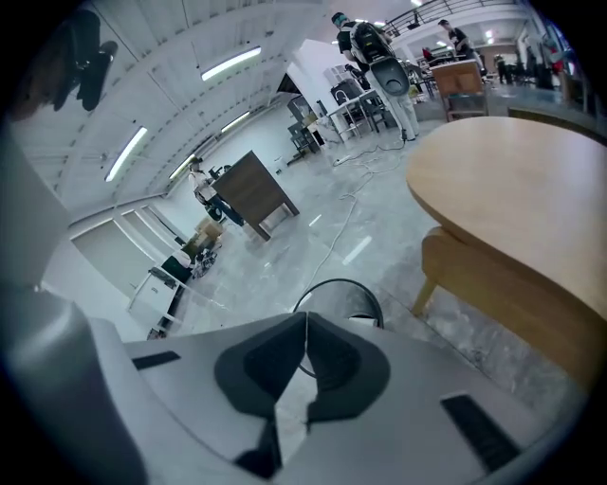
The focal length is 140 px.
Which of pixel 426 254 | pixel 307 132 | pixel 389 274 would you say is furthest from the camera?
pixel 307 132

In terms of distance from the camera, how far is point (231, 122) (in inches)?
133.39

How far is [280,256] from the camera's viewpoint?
1.080 m

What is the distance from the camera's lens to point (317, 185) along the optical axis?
1715mm

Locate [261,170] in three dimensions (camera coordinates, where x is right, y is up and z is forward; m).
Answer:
(-0.405, 0.628, 1.117)

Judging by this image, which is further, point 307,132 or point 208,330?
point 307,132

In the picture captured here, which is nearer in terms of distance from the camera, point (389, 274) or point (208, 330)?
point (389, 274)

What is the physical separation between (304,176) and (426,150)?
2.439 metres

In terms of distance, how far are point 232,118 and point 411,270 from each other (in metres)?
5.875

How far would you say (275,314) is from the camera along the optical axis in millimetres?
720

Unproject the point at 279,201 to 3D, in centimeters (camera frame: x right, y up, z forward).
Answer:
(-27.2, 39.2, 129.5)

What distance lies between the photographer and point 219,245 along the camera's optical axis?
263.1 centimetres

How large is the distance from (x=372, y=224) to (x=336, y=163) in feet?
5.036

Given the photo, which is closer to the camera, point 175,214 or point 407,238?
point 407,238

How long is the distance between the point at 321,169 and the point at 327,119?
6.363ft

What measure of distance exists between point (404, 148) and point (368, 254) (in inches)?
54.10

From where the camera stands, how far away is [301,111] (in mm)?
3590

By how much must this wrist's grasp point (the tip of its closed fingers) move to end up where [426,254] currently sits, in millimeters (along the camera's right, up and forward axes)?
(164, 38, 52)

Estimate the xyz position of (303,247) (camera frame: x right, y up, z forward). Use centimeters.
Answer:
(-3.7, -3.3, 99.3)

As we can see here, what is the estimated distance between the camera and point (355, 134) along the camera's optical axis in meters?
2.782

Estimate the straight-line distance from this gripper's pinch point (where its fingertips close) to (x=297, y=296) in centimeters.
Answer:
66.0

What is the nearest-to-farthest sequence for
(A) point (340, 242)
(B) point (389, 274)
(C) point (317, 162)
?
(B) point (389, 274), (A) point (340, 242), (C) point (317, 162)

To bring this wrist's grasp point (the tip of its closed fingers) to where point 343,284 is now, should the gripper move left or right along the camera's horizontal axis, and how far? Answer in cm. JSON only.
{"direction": "right", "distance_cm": 10.2}

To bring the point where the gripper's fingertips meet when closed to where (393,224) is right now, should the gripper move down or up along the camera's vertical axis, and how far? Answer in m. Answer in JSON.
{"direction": "up", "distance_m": 0.153}

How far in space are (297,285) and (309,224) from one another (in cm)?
53.9

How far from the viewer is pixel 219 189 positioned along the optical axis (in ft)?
3.410

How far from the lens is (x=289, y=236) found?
1.206m
